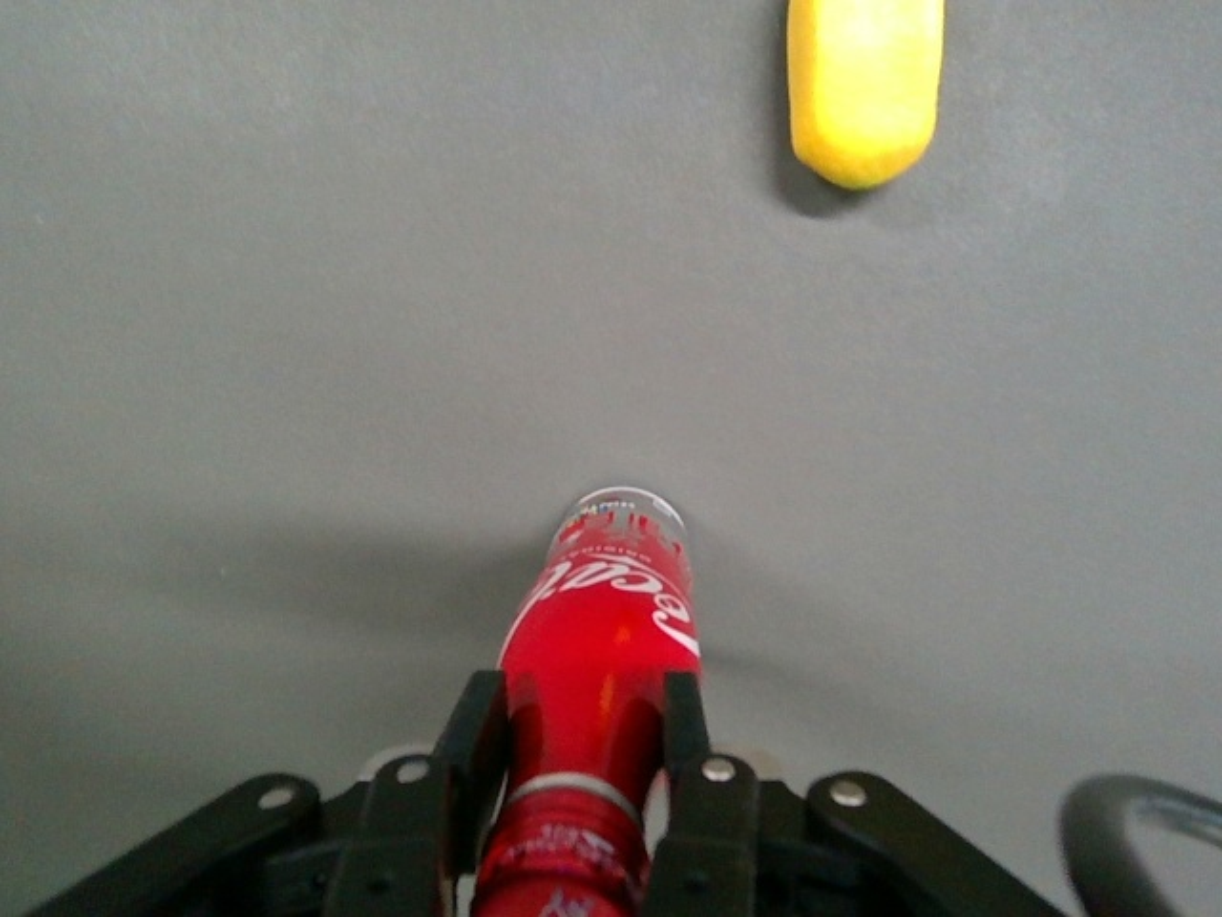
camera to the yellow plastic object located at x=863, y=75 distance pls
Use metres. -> 0.223 metres
